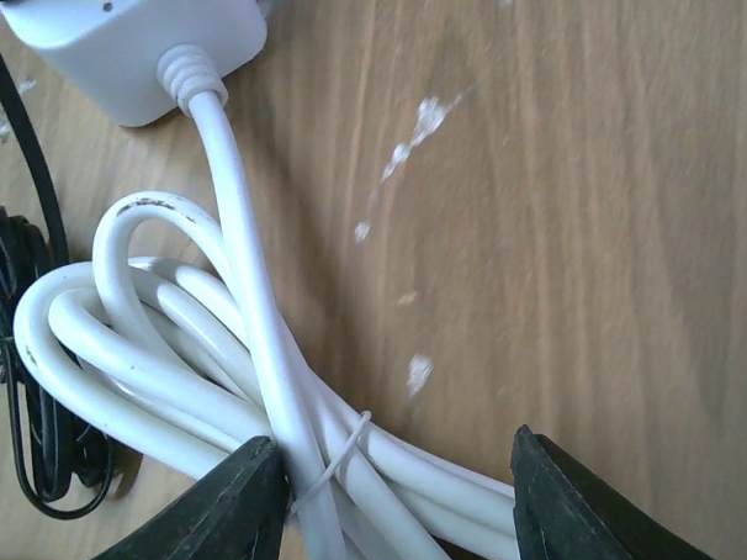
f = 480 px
Is the white power strip at 107,46 higher or lower than the gripper's aim point in the wrist camera, and by what distance? (in millimetres) -> up: 75 mm
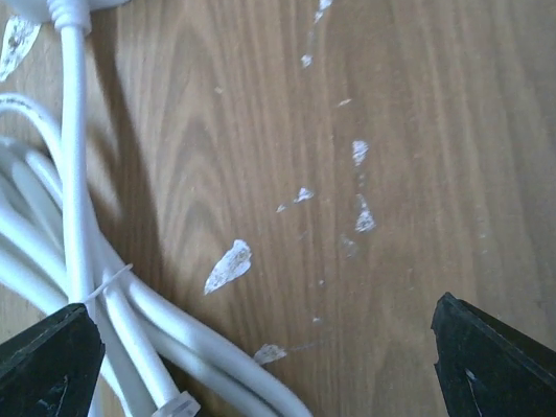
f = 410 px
Is the white power strip at 16,188 higher or lower than the gripper's aim point in the wrist camera, and by what distance? (in millimetres) -> up: 9 mm
